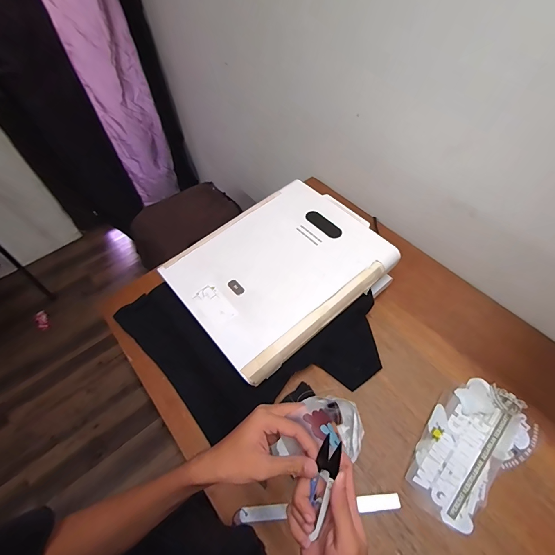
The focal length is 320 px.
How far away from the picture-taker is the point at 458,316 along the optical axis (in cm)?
90.9

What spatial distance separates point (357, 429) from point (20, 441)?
1632 mm

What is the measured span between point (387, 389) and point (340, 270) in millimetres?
321

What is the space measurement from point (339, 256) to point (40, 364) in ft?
5.736

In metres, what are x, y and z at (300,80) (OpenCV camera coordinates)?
(0.144, -1.230, 2.007)

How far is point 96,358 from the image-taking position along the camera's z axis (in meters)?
1.709

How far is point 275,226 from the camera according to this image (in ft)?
2.895

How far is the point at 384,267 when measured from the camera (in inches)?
32.01

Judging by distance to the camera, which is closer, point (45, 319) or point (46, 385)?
point (46, 385)

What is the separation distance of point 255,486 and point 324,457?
0.470 metres

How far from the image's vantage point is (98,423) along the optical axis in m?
1.528

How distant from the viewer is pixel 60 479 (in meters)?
1.405

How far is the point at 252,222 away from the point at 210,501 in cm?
67.3

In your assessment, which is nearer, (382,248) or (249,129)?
(382,248)

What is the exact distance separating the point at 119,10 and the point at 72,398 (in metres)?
1.948

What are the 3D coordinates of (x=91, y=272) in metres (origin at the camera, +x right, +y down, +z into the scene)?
(-1.167, -0.030, 2.023)

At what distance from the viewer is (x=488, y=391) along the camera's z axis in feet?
2.597

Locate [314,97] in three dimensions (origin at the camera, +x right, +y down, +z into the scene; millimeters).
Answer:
(238, -1158, 2074)

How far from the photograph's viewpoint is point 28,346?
175.9cm

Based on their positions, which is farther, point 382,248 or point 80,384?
point 80,384

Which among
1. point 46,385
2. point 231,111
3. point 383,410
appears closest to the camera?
point 383,410

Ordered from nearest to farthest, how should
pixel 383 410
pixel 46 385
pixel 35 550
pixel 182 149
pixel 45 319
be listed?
pixel 35 550
pixel 383 410
pixel 46 385
pixel 45 319
pixel 182 149

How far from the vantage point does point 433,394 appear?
78.8cm
